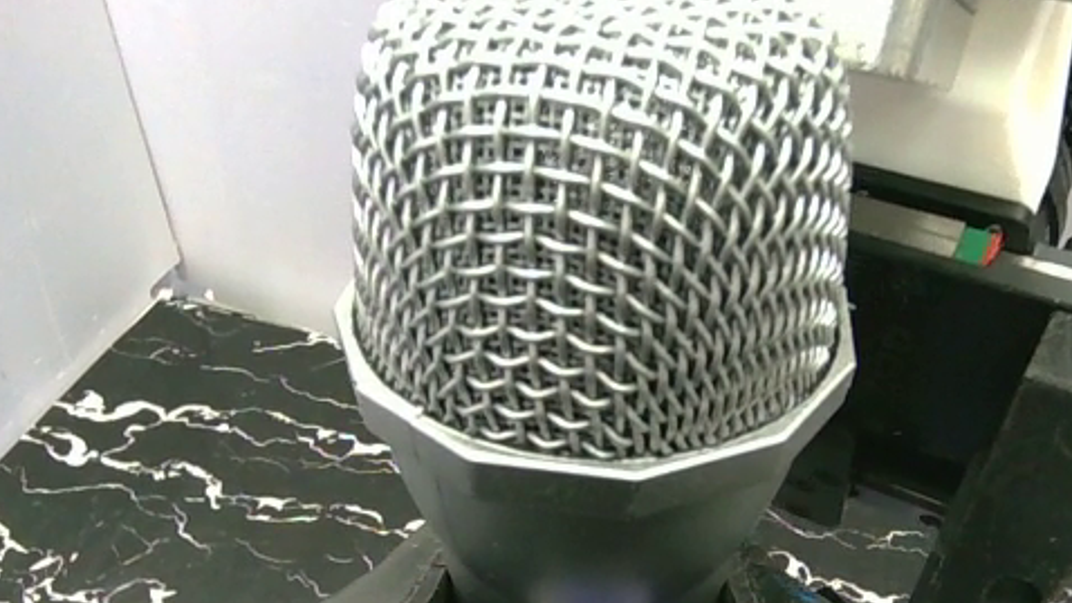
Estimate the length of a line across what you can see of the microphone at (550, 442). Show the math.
True size ~ 3.7 cm
Endpoints: (390, 444), (805, 440)
Size in pixels = sqrt((805 - 390)**2 + (444 - 440)**2) = 415 px
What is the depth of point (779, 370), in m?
0.07
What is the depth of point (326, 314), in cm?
69.6
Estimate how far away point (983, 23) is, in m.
0.11
